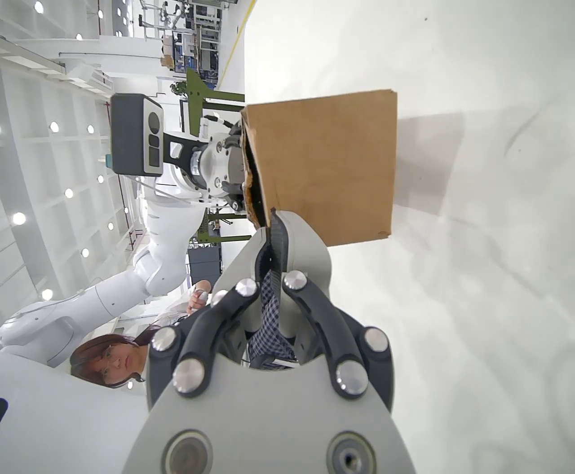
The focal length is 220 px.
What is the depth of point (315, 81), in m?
0.265
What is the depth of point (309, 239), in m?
0.099
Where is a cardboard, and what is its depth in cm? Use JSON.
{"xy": [320, 158], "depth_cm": 12.5}
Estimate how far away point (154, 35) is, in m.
4.076
